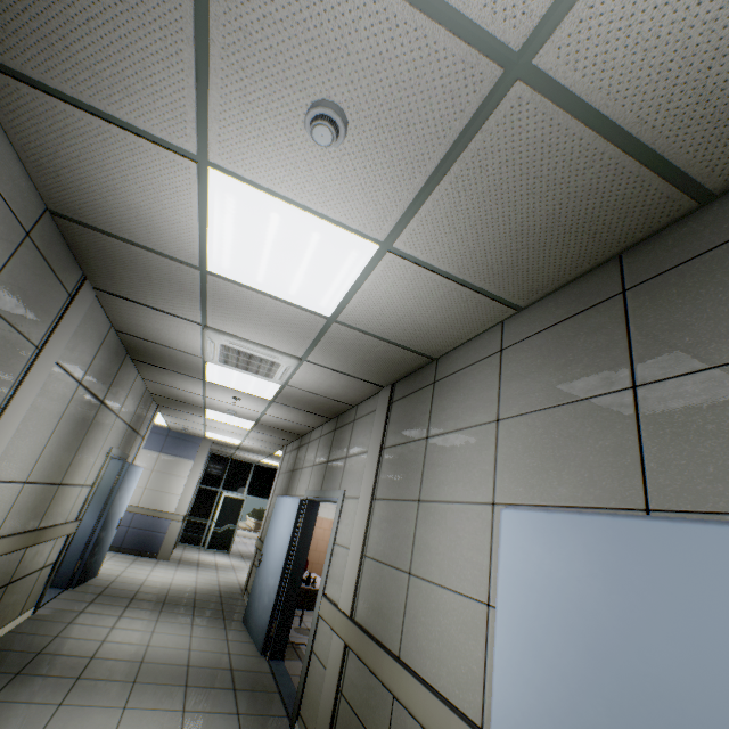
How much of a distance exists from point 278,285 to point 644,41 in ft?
7.07

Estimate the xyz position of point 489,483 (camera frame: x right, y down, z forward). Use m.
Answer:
(0.73, 0.69, 2.12)

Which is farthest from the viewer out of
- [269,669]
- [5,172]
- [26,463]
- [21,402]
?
[269,669]

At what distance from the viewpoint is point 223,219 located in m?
2.12

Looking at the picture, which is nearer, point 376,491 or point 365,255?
point 365,255

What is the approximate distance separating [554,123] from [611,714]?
192 centimetres

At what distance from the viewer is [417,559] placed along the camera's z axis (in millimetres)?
2520

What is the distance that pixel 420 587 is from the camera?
2387mm

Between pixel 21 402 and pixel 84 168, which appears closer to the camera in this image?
pixel 84 168

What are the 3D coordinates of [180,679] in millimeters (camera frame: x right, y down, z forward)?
(-1969, 3372, 3902)

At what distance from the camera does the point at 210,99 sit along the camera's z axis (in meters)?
1.49

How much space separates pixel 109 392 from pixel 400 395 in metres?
3.79

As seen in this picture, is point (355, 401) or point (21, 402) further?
point (355, 401)

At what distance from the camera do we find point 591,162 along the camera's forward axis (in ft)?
4.64

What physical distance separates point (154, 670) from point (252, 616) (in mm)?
1951

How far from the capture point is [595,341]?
1.77m

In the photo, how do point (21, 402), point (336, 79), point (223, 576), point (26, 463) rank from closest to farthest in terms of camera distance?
point (336, 79) → point (21, 402) → point (26, 463) → point (223, 576)

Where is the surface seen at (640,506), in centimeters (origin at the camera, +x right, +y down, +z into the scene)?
(102, 53, 135)

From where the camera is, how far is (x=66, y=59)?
4.78ft

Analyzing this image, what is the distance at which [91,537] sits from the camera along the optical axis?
6.17m

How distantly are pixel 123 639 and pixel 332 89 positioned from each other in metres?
6.19

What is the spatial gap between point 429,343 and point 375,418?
4.58 ft

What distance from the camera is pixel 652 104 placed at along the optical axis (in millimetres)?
1205
